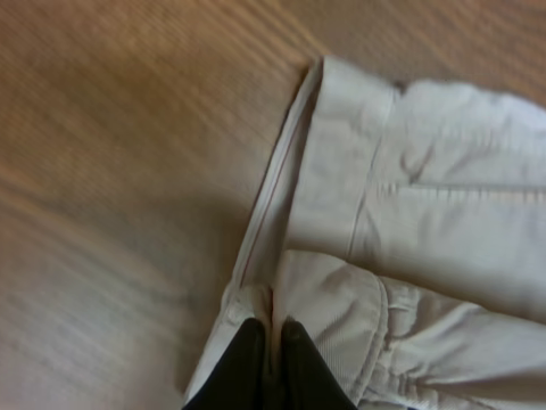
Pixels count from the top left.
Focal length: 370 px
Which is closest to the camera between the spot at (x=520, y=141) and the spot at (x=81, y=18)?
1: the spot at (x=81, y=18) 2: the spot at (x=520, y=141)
1
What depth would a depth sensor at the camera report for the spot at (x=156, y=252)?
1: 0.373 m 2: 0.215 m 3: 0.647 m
2
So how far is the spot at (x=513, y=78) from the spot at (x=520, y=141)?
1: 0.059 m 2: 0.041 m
2
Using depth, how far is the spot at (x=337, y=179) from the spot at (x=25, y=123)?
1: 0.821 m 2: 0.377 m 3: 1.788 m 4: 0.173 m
4
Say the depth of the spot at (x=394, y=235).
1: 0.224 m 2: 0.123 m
1
